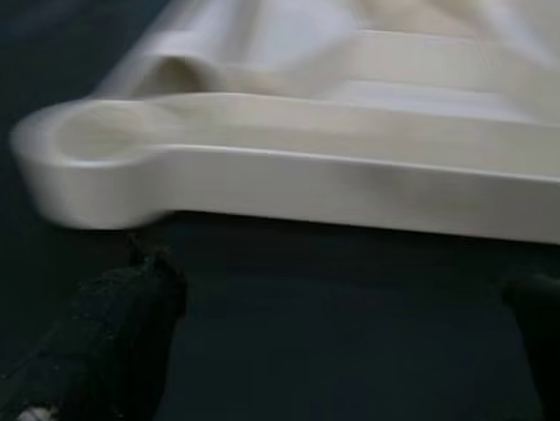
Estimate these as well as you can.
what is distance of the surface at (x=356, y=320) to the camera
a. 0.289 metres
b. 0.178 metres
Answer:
b
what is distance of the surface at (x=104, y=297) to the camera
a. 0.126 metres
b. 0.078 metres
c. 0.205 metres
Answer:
b
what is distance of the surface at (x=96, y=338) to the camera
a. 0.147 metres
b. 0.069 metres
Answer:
b
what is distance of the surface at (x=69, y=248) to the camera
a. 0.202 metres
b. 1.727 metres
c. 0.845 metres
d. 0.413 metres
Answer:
a
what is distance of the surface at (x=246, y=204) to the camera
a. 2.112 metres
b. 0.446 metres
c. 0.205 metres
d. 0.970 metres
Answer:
c
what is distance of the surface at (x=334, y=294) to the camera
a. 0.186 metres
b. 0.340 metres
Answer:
a
